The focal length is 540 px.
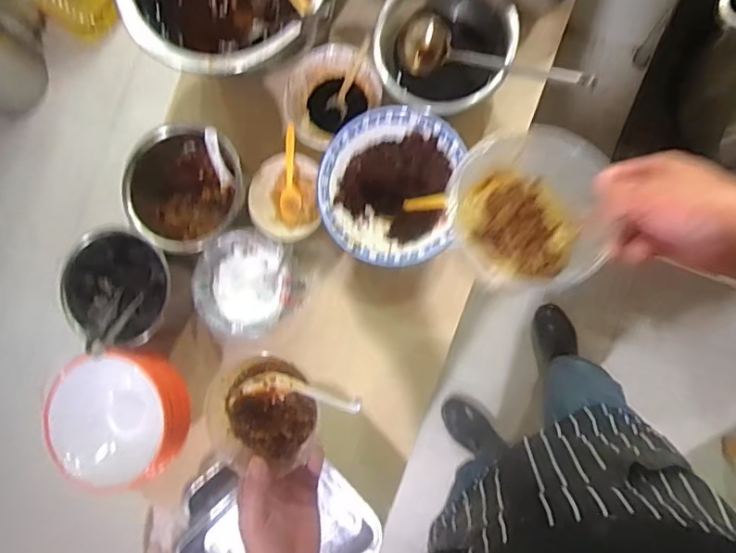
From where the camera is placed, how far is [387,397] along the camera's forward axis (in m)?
0.735

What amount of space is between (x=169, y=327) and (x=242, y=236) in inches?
6.92

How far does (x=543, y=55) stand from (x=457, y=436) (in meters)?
0.982

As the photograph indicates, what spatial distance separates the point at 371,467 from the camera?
2.376ft

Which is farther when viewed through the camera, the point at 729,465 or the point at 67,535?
the point at 729,465

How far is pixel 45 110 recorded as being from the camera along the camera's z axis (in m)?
1.530

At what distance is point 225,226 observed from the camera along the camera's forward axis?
0.698 m

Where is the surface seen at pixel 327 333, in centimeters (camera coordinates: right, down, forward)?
(-5.6, 7.9, 74.9)

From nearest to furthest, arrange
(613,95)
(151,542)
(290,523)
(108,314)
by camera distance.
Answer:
(290,523), (108,314), (151,542), (613,95)

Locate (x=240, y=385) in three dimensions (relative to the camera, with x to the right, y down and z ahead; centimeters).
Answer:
(-12.4, 10.6, 52.5)

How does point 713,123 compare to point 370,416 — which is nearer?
point 370,416

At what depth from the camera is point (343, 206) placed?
713 mm

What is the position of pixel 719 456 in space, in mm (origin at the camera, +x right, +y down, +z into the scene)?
(884, 450, 1354)

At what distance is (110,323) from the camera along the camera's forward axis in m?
0.690

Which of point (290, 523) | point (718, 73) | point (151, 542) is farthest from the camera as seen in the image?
point (151, 542)

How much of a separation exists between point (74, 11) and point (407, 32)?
1243 millimetres

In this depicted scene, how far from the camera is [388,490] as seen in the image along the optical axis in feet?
2.399

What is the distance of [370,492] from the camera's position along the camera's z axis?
72.1 centimetres

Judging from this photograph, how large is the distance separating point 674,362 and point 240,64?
1209 millimetres

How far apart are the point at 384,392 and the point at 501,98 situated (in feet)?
1.415

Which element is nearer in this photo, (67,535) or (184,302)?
(184,302)

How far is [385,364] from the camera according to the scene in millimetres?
743

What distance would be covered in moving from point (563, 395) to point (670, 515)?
1.012 ft
